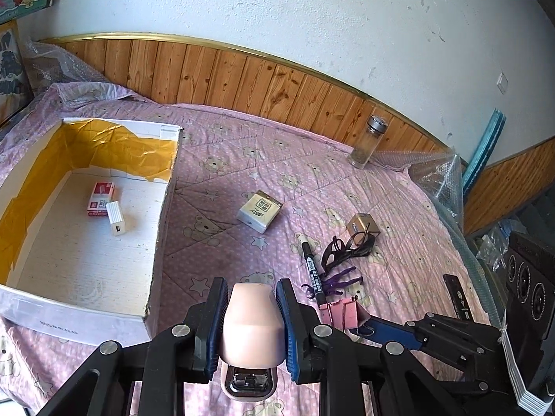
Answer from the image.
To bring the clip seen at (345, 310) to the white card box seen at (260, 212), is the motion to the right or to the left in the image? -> Left.
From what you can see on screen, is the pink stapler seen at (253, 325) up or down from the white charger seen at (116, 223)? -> Down.
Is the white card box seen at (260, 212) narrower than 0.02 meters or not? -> Nope.
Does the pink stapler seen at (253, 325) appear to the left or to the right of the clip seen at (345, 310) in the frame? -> Left.
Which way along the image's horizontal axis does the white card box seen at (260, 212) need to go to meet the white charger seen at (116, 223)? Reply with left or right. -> Left.
